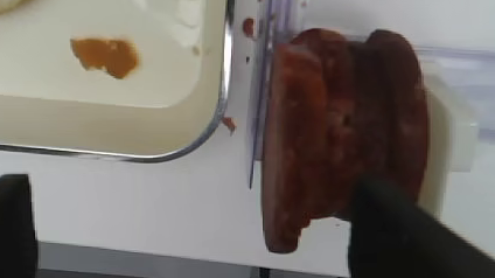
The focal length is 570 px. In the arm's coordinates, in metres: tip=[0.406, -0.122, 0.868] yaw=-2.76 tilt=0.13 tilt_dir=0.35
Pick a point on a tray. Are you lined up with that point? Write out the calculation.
Tray: pixel (1, 81)
Where the gripper would land: (221, 75)
Gap right in the picture ≈ -0.087 m
Gap up in the picture ≈ -0.016 m
Picture right, in the arm's axes = (cos(yaw), sin(yaw)) = (cos(-2.76), sin(-2.76)) = (-0.928, -0.372)
Picture up, in the arm's axes = (-sin(yaw), cos(yaw)) = (0.372, -0.928)
Move = gap right × picture right + gap up × picture up = -0.087 × (-0.928, -0.372) + (-0.016) × (0.372, -0.928) = (0.075, 0.047) m
New position = tip + move = (0.406, -0.122) + (0.075, 0.047) = (0.481, -0.075) m
Distance to move = √(0.075² + 0.047²) = 0.089 m
Lined up (within 0.02 m)? 0.089 ≥ 0.02, so no
